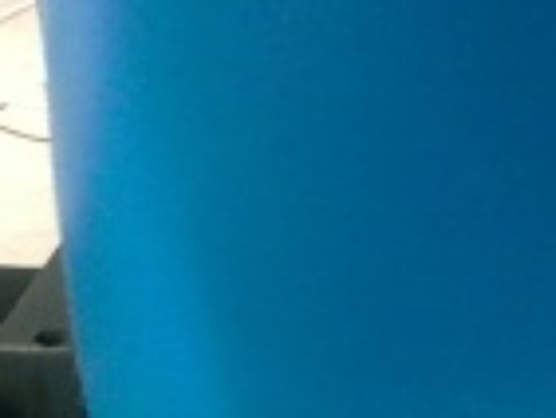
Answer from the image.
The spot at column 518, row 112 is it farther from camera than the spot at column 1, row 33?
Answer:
Nope.
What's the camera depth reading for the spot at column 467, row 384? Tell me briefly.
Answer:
4.6 centimeters, roughly.
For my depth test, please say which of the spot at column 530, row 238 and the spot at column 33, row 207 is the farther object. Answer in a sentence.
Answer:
The spot at column 33, row 207 is further.
